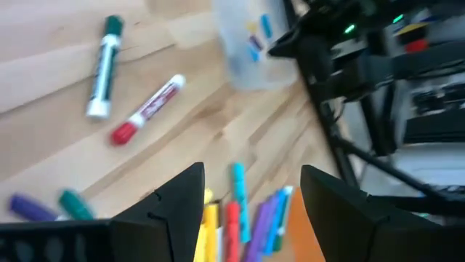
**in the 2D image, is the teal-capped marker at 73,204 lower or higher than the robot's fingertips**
In the 2D image, the teal-capped marker at 73,204 appears lower than the robot's fingertips.

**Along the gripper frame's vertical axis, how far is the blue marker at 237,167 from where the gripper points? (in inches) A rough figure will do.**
It's 5 inches down.

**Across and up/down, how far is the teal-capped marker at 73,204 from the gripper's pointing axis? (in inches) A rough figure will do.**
Move 6 inches left and 3 inches down.

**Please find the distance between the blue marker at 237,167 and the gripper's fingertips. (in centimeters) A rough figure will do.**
The blue marker at 237,167 is 27 centimeters away.

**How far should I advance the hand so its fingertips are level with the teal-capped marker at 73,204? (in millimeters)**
Close to 85 millimeters.

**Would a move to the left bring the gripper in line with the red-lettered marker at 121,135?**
Yes

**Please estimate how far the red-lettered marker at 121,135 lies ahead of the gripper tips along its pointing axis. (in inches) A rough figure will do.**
Estimated 5 inches.

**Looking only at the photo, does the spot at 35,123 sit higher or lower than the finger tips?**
In the photo, the spot at 35,123 appears higher than the finger tips.

